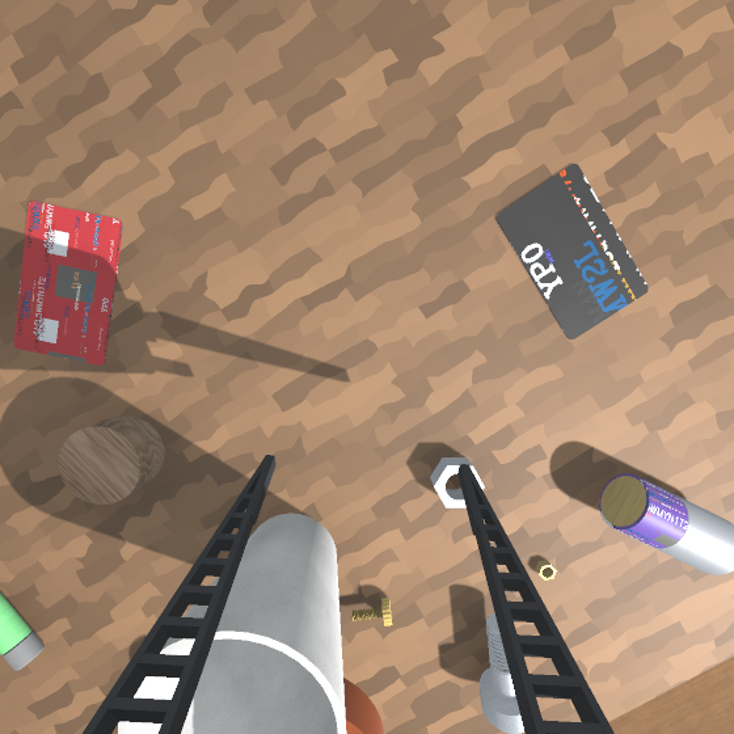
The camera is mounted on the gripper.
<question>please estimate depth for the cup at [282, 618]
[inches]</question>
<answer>5</answer>
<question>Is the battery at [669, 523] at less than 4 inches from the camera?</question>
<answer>no</answer>
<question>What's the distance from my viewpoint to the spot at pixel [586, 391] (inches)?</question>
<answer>8</answer>
